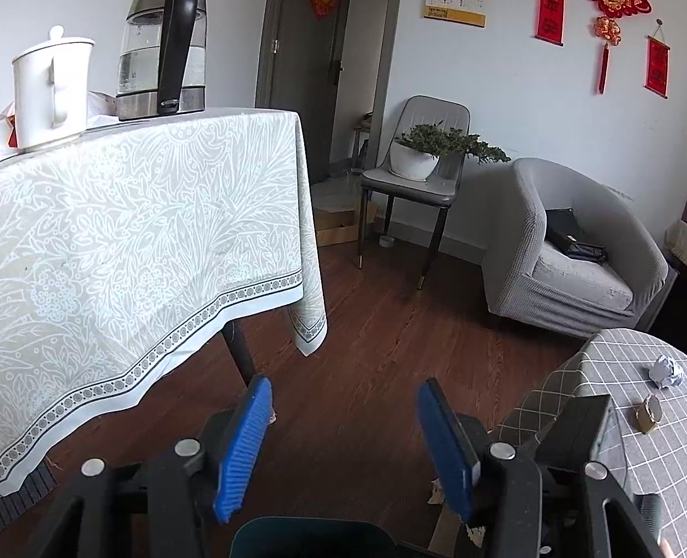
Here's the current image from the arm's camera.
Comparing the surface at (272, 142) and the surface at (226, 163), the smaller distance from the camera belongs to the surface at (226, 163).
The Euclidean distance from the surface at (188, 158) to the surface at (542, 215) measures 1038 millimetres.
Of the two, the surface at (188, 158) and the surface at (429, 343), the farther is the surface at (429, 343).
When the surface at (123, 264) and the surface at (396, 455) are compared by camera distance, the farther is the surface at (396, 455).
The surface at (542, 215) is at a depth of 954 millimetres.
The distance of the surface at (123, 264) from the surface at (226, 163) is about 163 millimetres.
